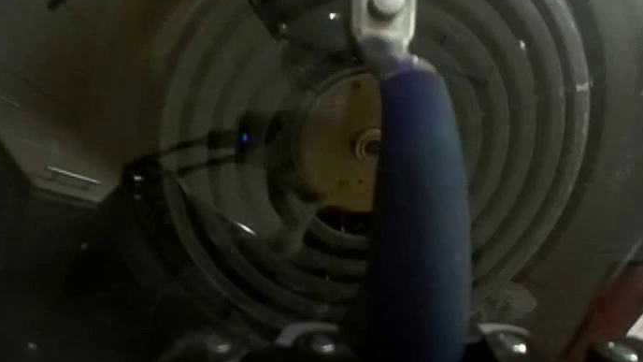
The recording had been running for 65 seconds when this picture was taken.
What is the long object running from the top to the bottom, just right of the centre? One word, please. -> Handle
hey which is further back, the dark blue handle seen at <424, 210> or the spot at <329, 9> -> The spot at <329, 9>
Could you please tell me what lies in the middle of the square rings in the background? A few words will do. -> The rings are round, not square.
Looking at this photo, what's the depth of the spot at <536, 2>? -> Approx. 0.288 meters
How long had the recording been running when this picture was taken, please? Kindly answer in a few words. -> 65 seconds
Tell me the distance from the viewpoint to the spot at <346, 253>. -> Approx. 0.303 meters
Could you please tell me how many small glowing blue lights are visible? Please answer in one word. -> One
